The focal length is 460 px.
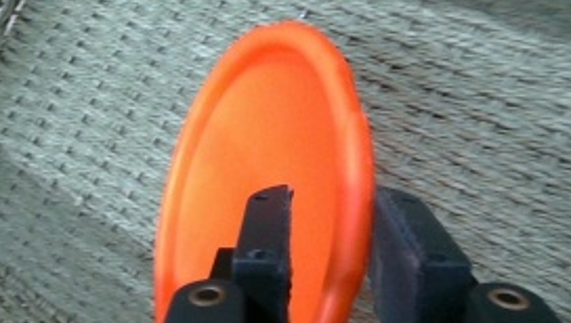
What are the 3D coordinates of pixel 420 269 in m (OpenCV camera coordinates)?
(0.021, 0.017, 0.071)

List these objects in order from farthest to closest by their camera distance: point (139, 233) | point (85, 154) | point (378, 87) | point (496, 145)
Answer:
point (85, 154) > point (139, 233) > point (378, 87) > point (496, 145)

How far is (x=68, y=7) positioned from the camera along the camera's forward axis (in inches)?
11.27

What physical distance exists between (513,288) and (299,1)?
19.3 cm

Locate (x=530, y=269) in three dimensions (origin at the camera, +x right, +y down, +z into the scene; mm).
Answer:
(95, 42, 174)

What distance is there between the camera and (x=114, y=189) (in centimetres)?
24.7

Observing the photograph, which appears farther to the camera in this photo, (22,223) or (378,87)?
(22,223)

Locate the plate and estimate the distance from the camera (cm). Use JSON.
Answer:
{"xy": [261, 135], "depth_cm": 18.5}

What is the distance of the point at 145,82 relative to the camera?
0.26m

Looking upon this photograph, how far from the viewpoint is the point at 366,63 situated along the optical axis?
0.21m

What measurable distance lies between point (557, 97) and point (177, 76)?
180 mm

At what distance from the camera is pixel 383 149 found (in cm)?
20.3

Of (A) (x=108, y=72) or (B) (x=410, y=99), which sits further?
(A) (x=108, y=72)

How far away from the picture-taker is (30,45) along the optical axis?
0.954 ft

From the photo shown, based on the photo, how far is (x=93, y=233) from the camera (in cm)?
24.6

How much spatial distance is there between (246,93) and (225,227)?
5.7cm

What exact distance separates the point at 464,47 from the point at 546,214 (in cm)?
7.8

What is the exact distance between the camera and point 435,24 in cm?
20.6
